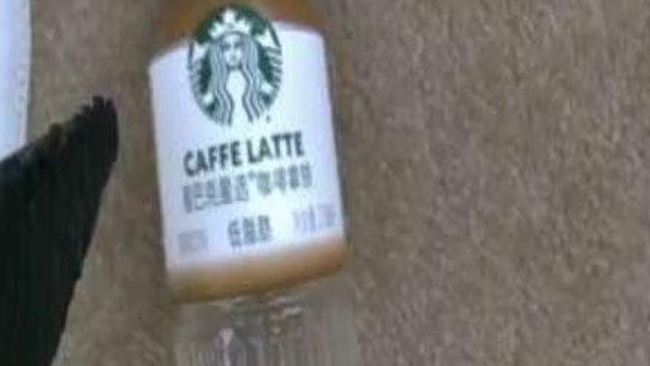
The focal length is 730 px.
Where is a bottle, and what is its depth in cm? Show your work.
Position in the image: (249, 176)
Endpoints: (165, 235), (342, 217)
Size in the image = sqrt((342 - 165)**2 + (235 - 217)**2) = 178 px
Real size ~ 4.9 cm
Distance from the camera = focal length * real size / size in the image = 730 * 4.9 / 178 = 20.1 cm
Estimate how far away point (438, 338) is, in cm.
23.8
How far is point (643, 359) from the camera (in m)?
0.237
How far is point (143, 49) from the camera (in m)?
0.243
